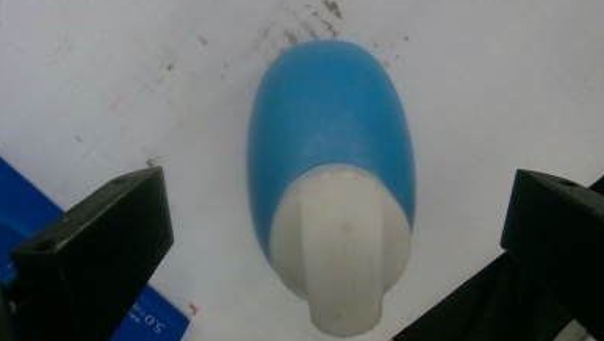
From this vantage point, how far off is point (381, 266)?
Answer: 2.8in
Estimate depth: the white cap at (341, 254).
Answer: 2.8in
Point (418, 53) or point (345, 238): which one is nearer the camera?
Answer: point (345, 238)
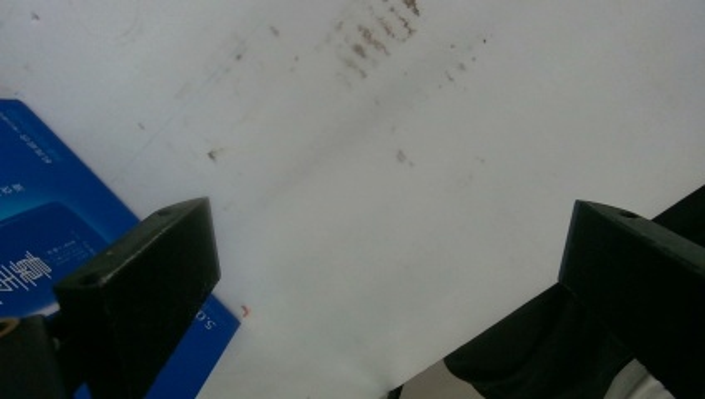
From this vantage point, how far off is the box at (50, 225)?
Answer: 9.0in
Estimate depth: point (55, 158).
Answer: 10.4in
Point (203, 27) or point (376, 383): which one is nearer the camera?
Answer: point (203, 27)
